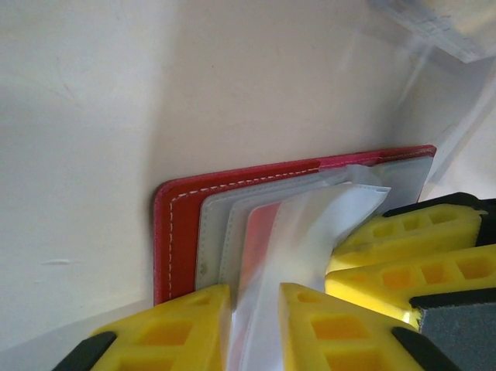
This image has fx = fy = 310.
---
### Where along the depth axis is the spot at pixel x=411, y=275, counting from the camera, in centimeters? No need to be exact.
~11 centimetres

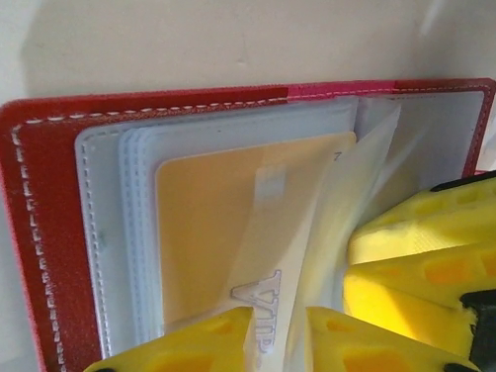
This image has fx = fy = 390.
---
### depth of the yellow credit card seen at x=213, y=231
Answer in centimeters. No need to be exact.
~8 centimetres

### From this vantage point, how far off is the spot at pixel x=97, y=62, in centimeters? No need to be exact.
~7 centimetres

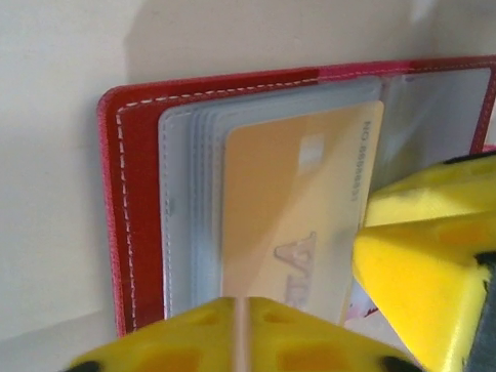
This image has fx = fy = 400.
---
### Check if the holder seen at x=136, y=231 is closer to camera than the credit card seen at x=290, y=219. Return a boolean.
true

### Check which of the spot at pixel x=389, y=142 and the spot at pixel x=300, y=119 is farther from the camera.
the spot at pixel x=389, y=142

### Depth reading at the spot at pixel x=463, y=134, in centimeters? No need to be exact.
~16 centimetres

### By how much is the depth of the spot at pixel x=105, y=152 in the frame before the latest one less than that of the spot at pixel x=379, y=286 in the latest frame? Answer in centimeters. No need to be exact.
4 centimetres

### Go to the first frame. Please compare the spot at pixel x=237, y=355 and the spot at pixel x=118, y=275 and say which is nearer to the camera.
the spot at pixel x=118, y=275

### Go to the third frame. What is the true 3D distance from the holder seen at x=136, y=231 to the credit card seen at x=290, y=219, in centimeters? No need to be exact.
~4 centimetres

